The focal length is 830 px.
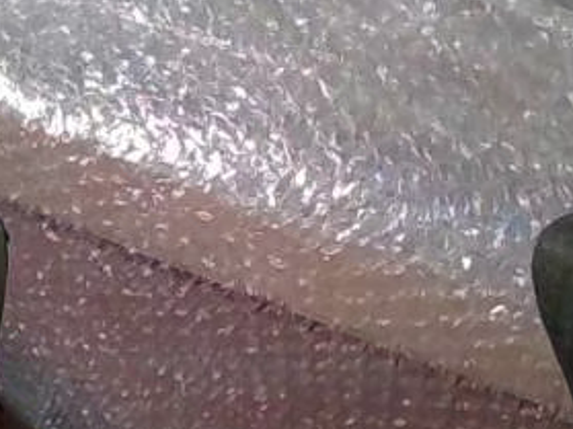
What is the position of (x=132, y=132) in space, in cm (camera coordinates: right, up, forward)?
(-5.4, 2.9, 28.2)

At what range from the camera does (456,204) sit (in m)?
0.240

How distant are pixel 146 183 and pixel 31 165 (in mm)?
61

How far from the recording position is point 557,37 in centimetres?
27.2

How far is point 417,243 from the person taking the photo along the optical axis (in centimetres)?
24.1

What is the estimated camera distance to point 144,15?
0.308 m

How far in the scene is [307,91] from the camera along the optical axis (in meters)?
0.271

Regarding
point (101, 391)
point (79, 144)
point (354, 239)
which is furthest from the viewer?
point (101, 391)

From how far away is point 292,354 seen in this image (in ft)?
0.990

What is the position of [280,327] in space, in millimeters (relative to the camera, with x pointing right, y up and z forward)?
(-3, -40, 296)

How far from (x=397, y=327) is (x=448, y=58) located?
88 millimetres

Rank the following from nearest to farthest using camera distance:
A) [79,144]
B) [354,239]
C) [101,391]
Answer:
[354,239], [79,144], [101,391]

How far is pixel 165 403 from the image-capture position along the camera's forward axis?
39.0 centimetres

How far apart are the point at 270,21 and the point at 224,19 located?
1.8cm

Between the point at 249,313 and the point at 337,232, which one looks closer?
the point at 337,232

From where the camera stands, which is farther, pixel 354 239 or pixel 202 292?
pixel 202 292

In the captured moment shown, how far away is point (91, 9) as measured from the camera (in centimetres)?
31.9

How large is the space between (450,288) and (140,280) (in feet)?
0.459

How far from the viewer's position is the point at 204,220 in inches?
10.92

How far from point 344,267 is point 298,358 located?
0.059 metres

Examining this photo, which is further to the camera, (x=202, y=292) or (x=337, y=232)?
(x=202, y=292)

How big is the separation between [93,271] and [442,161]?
169 millimetres

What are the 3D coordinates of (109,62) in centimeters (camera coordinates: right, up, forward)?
(-6.6, 5.6, 29.7)
